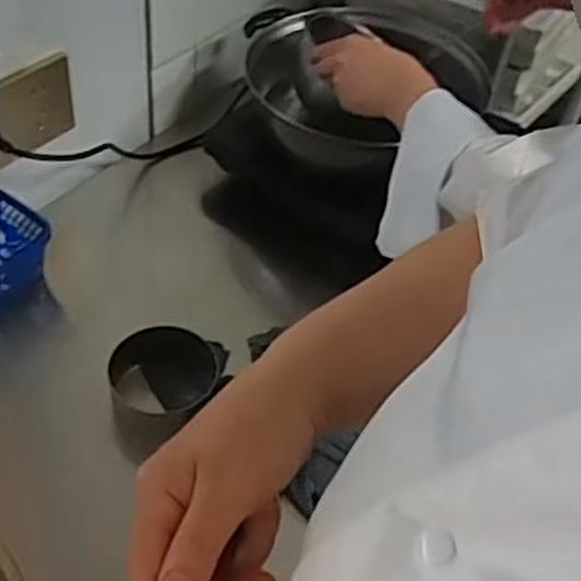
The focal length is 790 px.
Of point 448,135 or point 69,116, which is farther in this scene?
point 69,116

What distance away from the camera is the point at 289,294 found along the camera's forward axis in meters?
1.02

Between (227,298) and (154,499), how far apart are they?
681 mm

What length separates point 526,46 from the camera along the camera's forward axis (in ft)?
3.52

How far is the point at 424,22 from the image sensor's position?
1.03m

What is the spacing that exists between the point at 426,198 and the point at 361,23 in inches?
14.09

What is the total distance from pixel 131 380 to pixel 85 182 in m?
0.33

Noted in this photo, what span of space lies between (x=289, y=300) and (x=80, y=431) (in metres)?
0.36

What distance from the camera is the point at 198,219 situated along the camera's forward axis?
101.5cm

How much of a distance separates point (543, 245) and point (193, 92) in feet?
2.74

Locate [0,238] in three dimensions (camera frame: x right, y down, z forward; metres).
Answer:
(-0.307, -0.054, 0.821)

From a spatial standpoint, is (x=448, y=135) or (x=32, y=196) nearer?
(x=448, y=135)

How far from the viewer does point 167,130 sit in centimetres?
106.5

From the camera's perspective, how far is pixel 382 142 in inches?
31.53

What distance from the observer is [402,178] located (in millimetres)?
714

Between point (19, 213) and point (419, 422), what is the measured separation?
63.3cm

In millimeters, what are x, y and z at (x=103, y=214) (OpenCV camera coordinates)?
(-235, -93, 987)

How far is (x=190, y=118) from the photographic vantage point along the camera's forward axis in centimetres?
108.0

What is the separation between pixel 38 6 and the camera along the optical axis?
3.385 feet

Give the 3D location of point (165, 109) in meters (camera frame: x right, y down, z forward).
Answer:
(-0.164, -0.230, 1.037)
